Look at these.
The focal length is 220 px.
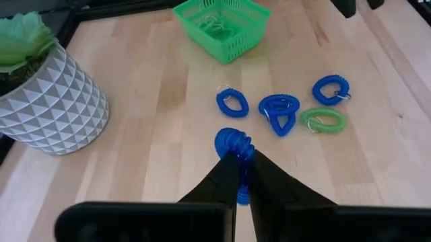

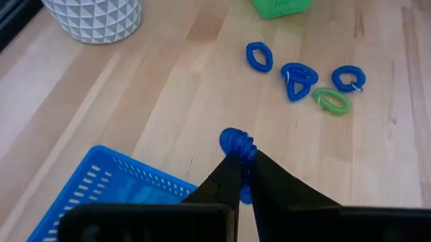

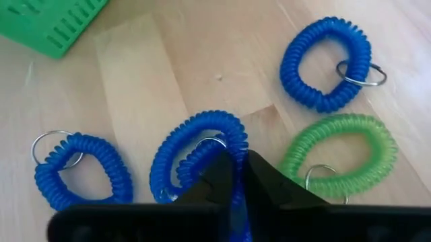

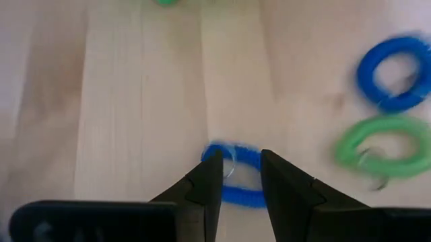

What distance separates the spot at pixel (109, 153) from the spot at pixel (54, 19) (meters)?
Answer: 0.130 m
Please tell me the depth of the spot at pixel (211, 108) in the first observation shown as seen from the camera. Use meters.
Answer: 0.340 m
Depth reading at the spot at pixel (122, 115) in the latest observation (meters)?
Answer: 0.155 m
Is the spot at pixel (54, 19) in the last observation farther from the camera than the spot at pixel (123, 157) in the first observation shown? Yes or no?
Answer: No
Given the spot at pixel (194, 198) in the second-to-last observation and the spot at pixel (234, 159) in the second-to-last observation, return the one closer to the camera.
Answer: The spot at pixel (194, 198) in the second-to-last observation
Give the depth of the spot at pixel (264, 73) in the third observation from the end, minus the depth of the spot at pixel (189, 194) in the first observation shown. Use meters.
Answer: 0.277 m
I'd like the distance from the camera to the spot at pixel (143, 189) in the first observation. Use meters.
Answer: 0.281 m
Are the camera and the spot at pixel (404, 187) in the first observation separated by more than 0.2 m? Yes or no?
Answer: Yes
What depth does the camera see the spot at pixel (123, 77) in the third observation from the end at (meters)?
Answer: 0.313 m
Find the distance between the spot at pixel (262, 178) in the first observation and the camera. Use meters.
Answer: 0.074 m
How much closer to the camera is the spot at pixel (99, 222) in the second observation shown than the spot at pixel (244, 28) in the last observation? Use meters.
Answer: 0.133 m
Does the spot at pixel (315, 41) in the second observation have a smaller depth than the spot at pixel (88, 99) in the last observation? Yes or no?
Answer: No
